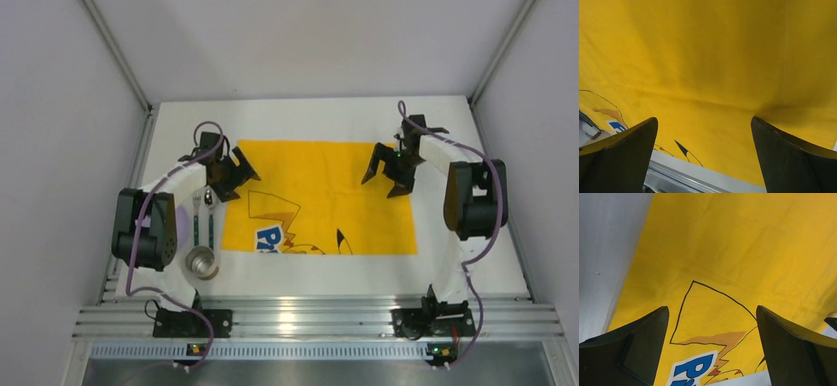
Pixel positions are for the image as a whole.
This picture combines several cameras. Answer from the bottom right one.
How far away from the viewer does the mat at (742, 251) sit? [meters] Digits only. 0.176
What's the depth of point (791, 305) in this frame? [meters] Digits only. 0.295
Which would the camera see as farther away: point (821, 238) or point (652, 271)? point (821, 238)
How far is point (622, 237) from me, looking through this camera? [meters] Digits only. 0.119
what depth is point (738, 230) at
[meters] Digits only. 0.160
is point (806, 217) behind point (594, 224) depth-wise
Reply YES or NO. YES
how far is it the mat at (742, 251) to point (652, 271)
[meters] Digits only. 0.095
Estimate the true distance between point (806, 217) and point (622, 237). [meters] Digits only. 0.203
